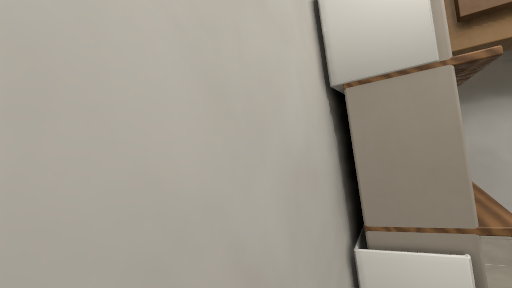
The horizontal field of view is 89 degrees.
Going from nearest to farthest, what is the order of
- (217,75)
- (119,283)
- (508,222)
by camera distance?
1. (119,283)
2. (217,75)
3. (508,222)

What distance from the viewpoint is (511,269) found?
140.0 centimetres

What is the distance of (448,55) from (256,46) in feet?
1.87

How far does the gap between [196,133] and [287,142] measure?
10.65 inches

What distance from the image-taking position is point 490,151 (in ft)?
6.63

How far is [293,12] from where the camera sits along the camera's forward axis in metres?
0.69

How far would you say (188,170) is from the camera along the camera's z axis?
0.952 feet

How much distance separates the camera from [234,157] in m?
0.37

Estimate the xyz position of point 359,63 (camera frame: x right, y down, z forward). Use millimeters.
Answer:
(320, -249, 813)

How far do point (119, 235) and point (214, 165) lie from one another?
0.14 metres

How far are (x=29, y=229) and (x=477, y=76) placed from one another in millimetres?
2692

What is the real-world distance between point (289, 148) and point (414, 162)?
0.45m

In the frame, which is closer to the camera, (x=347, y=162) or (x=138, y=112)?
(x=138, y=112)

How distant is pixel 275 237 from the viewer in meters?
0.44

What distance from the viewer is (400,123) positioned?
0.77 m

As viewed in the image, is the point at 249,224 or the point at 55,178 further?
the point at 249,224

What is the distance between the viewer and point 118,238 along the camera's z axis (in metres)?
0.21

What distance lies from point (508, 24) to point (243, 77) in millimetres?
1919

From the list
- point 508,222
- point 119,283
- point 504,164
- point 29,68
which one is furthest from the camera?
point 504,164

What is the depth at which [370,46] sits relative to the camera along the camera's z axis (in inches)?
31.31

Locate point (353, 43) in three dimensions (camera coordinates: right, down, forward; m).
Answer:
(0.303, -0.313, 0.818)

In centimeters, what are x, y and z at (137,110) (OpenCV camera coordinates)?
(-11.0, -3.1, 24.4)

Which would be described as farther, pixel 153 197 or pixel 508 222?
pixel 508 222
